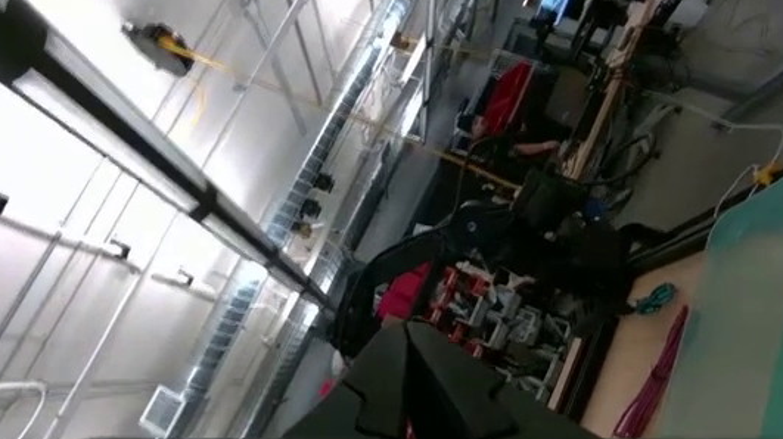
Query: Which way is the translucent green tray at [745, 394], left or right of the gripper jaws?
1: right
2: left
Result: 1
Query: How far ahead along the tool axis is the translucent green tray at [745, 394] from the TCP?
1: 9.3 in
2: 4.5 in
3: 13.3 in
4: 6.5 in
Result: 1
